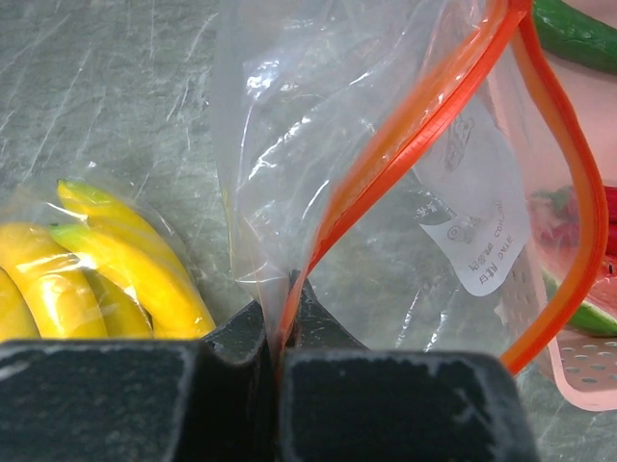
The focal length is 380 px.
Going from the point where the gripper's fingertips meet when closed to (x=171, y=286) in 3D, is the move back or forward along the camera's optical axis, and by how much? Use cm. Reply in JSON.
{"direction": "forward", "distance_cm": 10.5}

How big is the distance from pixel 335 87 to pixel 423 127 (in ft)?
0.783

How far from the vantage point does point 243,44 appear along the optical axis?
32.4 centimetres

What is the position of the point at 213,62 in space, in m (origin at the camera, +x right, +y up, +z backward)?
(-0.081, 0.149, -0.325)

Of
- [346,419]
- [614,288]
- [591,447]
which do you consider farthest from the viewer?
[591,447]

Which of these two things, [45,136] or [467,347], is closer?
[467,347]

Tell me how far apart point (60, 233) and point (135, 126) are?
5.05 inches

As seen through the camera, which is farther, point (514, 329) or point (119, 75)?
point (119, 75)

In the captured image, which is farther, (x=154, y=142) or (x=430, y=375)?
(x=154, y=142)

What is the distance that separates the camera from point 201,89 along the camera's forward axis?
325mm

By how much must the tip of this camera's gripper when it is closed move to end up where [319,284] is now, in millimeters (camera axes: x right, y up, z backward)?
(8, -23, -157)

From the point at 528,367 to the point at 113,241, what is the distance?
1.033 feet

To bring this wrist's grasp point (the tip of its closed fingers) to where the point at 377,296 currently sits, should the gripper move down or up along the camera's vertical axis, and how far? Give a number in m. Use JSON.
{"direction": "down", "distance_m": 0.032}

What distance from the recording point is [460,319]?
292 millimetres

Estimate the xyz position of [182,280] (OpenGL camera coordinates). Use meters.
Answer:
(-0.088, -0.033, -0.267)

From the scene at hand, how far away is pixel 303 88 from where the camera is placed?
0.314m

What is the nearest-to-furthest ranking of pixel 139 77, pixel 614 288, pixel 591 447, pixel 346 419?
pixel 346 419 → pixel 614 288 → pixel 591 447 → pixel 139 77

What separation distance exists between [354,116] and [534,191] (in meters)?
0.152

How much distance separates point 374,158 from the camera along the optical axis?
96 millimetres

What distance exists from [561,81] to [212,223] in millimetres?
299

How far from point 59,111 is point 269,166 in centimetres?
20.5

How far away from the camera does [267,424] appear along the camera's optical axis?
0.226ft

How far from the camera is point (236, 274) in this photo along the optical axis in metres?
0.313

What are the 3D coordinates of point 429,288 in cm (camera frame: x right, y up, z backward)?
(9.6, -4.3, -29.6)

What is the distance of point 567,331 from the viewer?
278 millimetres

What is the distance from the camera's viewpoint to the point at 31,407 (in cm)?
3.1

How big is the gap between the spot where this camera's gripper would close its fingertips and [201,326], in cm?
13.8
